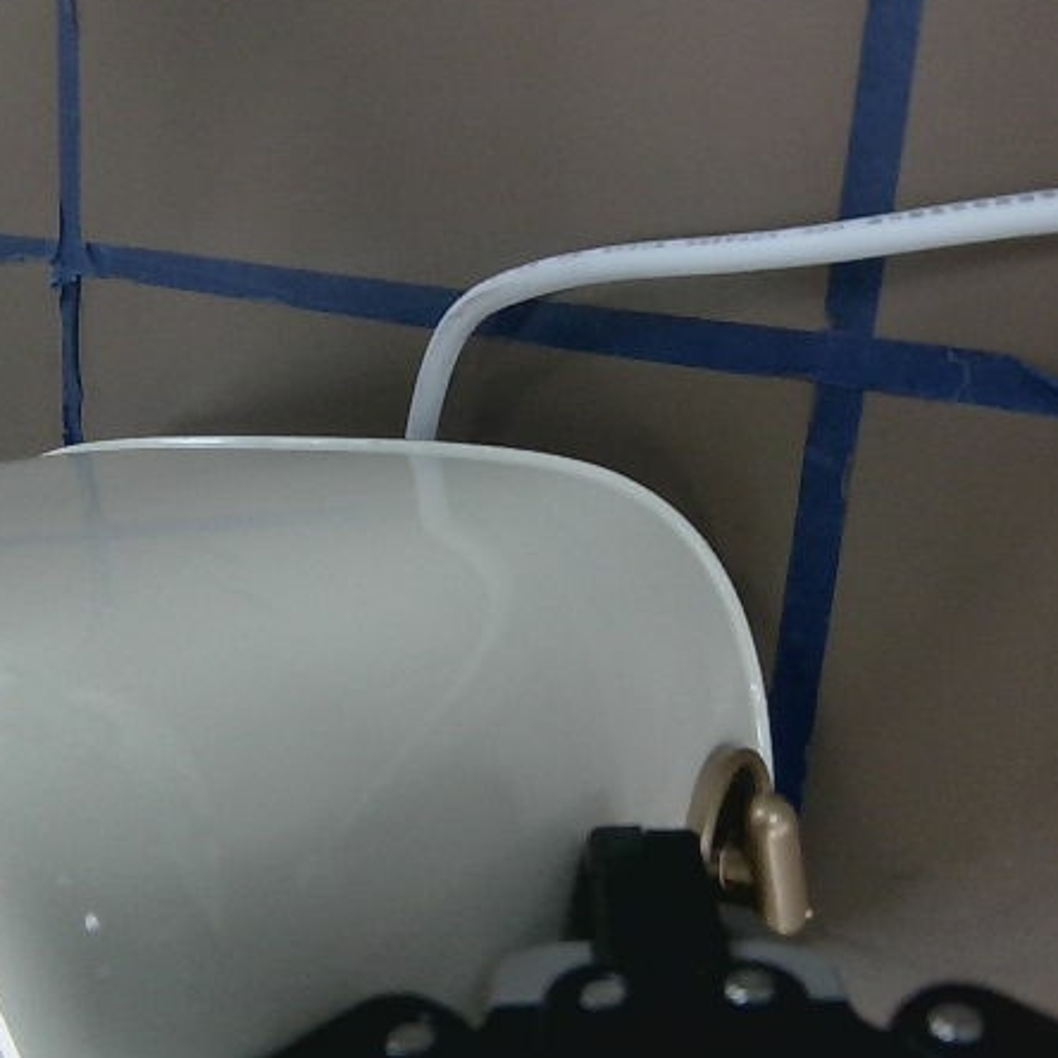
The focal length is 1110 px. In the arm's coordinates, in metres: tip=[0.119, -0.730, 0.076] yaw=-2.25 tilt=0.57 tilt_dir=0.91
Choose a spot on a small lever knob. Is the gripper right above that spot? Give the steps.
Small lever knob: pixel (758, 847)
Where the gripper would land: (760, 803)
Offset right in the image ≈ 0.001 m
Offset up in the image ≈ -0.007 m
Image right, in the arm's axes = (cos(yaw), sin(yaw)) = (cos(-2.25), sin(-2.25)) = (-0.628, -0.778)
Image up, in the arm's axes = (-sin(yaw), cos(yaw)) = (0.778, -0.628)
Move = offset right · image right + offset up · image up = 0.001 · (-0.628, -0.778) + (-0.007) · (0.778, -0.628) = (-0.006, 0.004) m
New position = tip + move = (0.119, -0.730) + (-0.006, 0.004) = (0.113, -0.726) m
Length of the move = √((-0.006)² + 0.004²) = 0.007 m
Lined up (within 0.02 m)? 0.007 < 0.02, so yes
